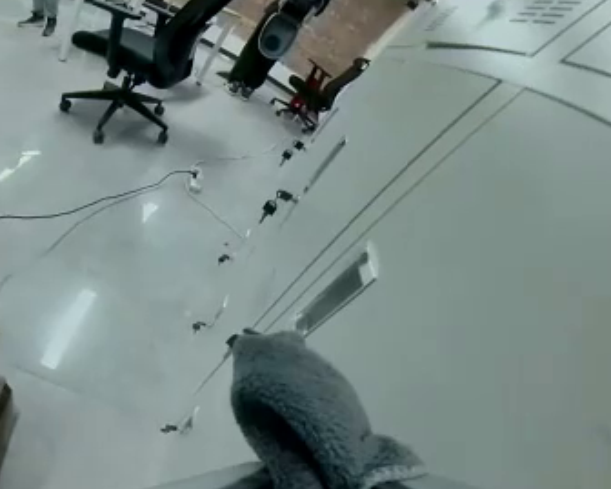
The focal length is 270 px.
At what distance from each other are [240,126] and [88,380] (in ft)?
7.57

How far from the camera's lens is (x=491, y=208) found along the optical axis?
11.7 centimetres

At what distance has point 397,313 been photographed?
0.14m

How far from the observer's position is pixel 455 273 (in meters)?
0.12

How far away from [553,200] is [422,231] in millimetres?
73

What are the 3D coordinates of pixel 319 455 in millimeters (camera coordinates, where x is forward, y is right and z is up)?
(66, 4, -63)

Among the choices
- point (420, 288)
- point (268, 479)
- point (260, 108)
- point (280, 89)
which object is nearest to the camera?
point (268, 479)

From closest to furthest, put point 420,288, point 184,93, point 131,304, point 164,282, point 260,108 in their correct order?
point 420,288
point 131,304
point 164,282
point 184,93
point 260,108

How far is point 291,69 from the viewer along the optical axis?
13.231 feet

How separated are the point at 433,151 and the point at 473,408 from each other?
17.3 cm

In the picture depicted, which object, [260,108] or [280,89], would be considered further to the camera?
[280,89]

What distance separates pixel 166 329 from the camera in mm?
829

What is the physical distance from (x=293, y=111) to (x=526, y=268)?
392.5 centimetres

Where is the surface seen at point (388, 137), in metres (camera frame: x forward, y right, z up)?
(0.279, 0.082, 0.112)

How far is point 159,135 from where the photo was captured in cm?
158.6

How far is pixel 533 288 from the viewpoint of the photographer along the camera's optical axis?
79mm

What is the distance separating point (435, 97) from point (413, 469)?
11.12 inches

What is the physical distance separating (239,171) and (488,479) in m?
1.95

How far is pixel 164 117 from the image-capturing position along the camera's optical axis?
1.81 meters

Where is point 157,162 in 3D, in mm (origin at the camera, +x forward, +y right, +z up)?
(1439, -792, 472)

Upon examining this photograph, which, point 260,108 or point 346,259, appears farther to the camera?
point 260,108

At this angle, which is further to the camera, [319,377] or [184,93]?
[184,93]

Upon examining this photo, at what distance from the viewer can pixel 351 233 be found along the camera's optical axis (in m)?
0.23
